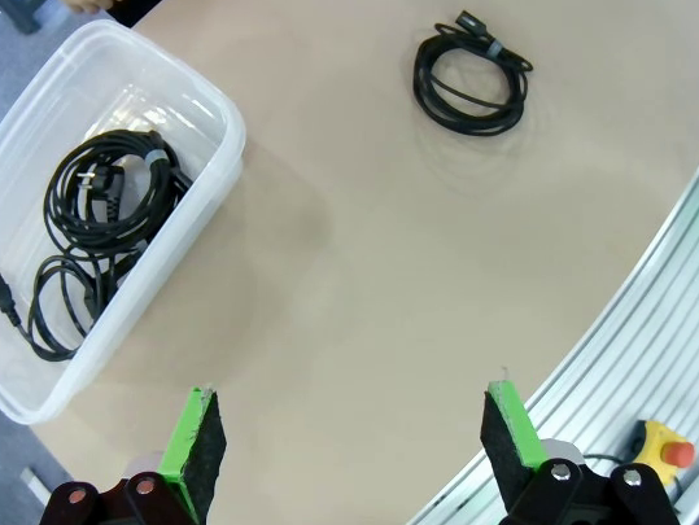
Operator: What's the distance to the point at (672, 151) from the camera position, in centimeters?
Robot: about 46.0 centimeters
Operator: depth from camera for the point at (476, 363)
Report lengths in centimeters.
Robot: about 44.1 centimeters
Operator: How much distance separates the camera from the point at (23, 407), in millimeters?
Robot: about 328 millimeters
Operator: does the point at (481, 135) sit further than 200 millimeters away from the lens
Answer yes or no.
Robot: yes
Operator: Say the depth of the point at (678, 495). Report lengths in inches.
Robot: about 22.6 inches
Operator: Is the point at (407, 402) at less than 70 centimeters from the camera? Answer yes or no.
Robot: yes
